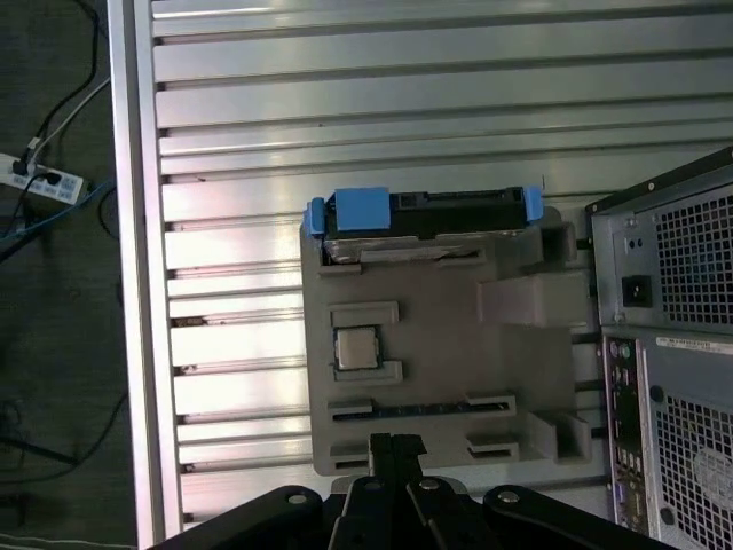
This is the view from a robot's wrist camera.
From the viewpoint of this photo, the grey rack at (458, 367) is 37.1 cm away.
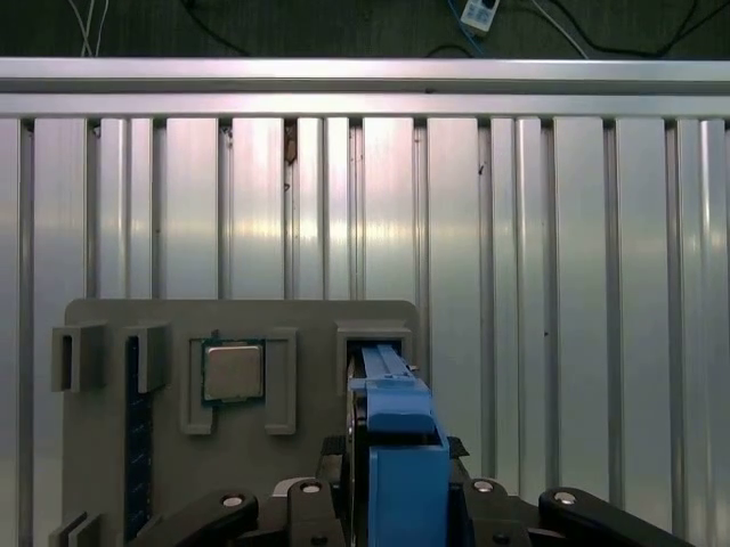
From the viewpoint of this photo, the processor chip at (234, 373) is 25.6 cm away.
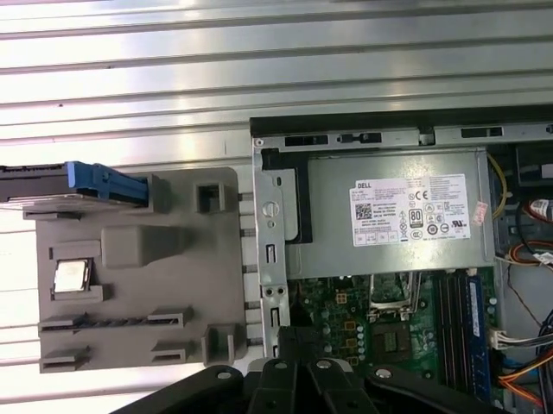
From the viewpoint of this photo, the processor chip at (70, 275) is 35.5 cm away.
